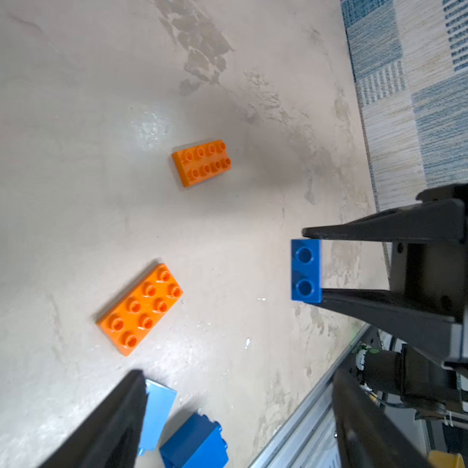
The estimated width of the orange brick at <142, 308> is 3 cm.
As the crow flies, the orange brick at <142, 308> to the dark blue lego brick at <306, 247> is 13 cm.
